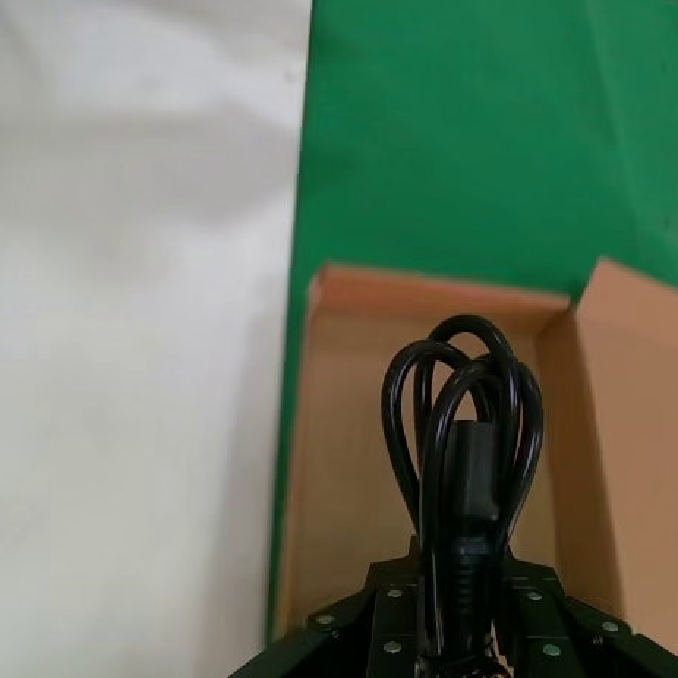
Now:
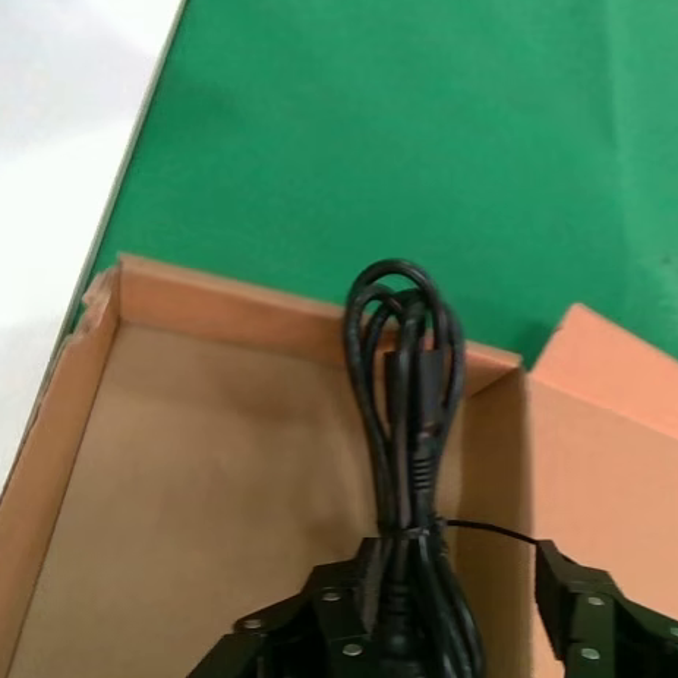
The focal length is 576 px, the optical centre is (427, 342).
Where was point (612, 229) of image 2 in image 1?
[623, 206]
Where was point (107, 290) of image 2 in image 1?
[319, 289]
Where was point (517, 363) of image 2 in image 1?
[567, 303]
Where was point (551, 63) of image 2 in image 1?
[557, 89]
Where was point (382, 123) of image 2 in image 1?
[446, 157]
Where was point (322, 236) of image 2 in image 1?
[422, 241]
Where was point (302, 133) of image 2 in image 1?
[395, 174]
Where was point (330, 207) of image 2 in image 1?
[422, 221]
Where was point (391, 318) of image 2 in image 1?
moved
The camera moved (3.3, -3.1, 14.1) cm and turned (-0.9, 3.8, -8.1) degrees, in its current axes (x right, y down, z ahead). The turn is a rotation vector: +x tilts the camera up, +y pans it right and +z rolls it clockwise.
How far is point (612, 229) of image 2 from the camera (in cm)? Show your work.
In image 1: (623, 206)
Lens distortion: small
With the camera's turn undone = (623, 206) rotated by (0.9, -3.8, 8.1) degrees = (599, 225)
Disparity in x = 599 - 612 = -13 px
Pixels from centre = 599 - 427 = 172 px
Depth = (focal length × move right - pixels from centre × move ahead) / disparity = (576 × 3.3 - 172 × 14.1) / (-13) = (1900.8 - 2425.2) / (-13) = -524.4 / (-13) = 40.3 cm
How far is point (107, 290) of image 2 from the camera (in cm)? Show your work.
In image 1: (319, 289)
Lens distortion: small
With the camera's turn undone = (319, 289) rotated by (0.9, -3.8, 8.1) degrees = (288, 261)
Disparity in x = 288 - 107 = 181 px
Pixels from centre = 288 - 427 = -139 px
Depth = (focal length × move right - pixels from centre × move ahead) / disparity = (576 × 3.3 - (-139) × 14.1) / 181 = (1900.8 - (-1959.9)) / 181 = 3860.7 / 181 = 21.3 cm
